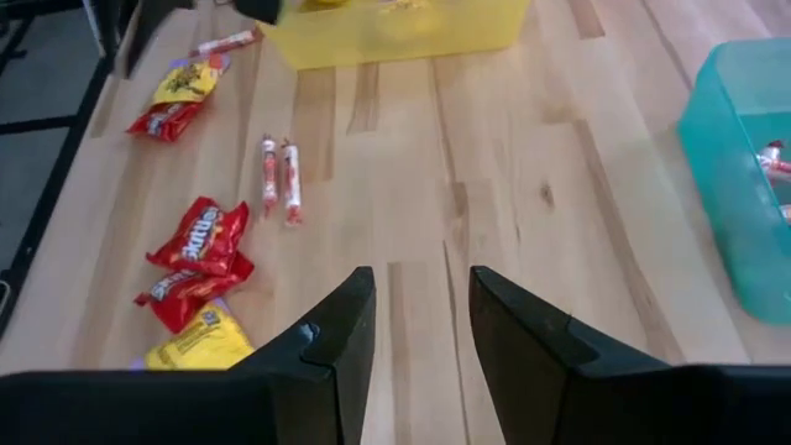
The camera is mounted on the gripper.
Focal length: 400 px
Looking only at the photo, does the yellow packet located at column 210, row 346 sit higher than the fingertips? No.
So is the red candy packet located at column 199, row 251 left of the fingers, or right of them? Easy: left.
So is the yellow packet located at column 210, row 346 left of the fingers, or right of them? Easy: left.
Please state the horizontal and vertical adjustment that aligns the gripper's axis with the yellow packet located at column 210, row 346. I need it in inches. In the tool frame, pointing the fingers straight at the yellow packet located at column 210, row 346 calls for a shift of 5.4 in to the left and 4.9 in down.
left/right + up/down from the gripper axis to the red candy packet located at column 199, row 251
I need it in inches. You'd move 6.3 in to the left and 3.0 in down.
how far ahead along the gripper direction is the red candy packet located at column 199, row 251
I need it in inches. Looks like 7.3 in.
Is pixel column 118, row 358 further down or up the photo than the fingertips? Pixel column 118, row 358 is further down in the photo.
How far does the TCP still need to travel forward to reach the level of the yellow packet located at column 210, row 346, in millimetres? 134 mm in the pointing direction.
